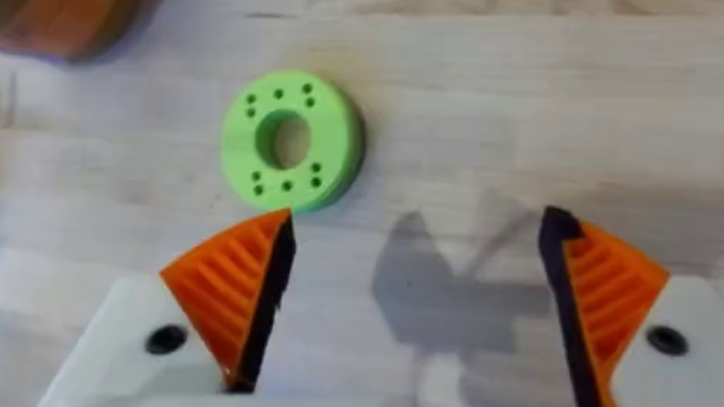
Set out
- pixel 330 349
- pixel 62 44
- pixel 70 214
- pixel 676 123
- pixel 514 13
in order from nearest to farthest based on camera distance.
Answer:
pixel 676 123 → pixel 514 13 → pixel 330 349 → pixel 62 44 → pixel 70 214

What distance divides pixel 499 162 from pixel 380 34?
0.109m

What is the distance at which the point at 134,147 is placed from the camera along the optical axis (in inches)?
15.01

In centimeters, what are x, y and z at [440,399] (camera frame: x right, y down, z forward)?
(4.5, 11.2, 29.8)

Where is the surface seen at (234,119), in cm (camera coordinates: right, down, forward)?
(-7.8, -5.3, 33.3)

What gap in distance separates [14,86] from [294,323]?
29.3 cm

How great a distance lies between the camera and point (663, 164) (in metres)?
0.263

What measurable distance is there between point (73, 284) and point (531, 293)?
32.0 centimetres

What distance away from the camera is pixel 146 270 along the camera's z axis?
374 mm

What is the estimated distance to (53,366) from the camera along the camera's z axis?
0.396 metres

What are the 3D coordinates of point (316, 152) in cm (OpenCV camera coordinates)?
(-2.7, -3.0, 31.2)

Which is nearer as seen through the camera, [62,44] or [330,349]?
[330,349]

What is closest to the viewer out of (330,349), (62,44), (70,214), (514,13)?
(514,13)

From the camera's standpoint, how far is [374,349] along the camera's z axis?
31.3 centimetres

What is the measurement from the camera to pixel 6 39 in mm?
334

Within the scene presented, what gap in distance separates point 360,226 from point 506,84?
120mm

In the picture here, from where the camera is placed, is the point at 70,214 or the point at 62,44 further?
the point at 70,214

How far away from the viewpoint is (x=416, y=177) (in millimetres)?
309

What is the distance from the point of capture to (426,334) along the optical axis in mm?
303

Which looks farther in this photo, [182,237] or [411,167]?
[182,237]

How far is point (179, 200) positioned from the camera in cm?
36.6

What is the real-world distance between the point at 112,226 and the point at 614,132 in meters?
0.336

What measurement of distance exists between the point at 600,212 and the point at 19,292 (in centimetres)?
41.1
